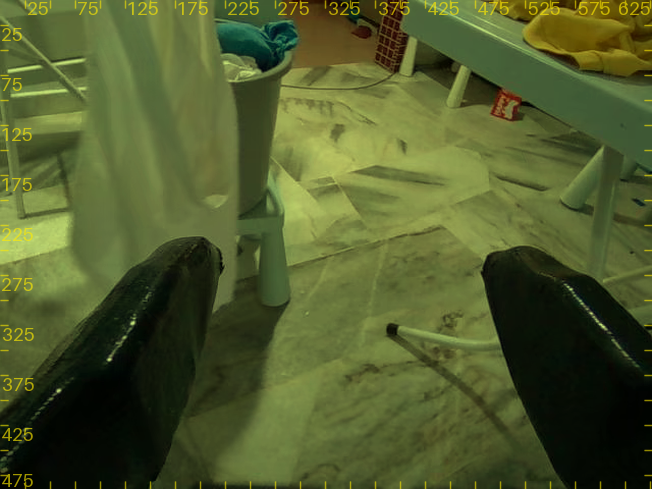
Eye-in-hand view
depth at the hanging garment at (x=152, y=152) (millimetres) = 307
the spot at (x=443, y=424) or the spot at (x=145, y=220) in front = spot at (x=145, y=220)
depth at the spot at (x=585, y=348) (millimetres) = 66
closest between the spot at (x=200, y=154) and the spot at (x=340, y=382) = spot at (x=200, y=154)
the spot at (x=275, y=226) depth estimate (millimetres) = 866
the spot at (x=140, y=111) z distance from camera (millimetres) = 289
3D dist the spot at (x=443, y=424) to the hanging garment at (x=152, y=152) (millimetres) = 802
